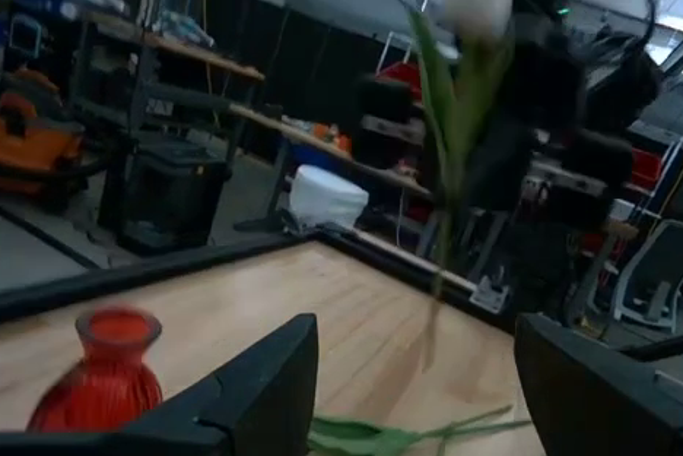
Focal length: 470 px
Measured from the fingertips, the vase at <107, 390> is 18.4cm away.
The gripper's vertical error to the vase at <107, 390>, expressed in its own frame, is 8.0cm down.
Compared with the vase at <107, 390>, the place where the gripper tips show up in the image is higher.
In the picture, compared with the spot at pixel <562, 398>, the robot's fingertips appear higher.
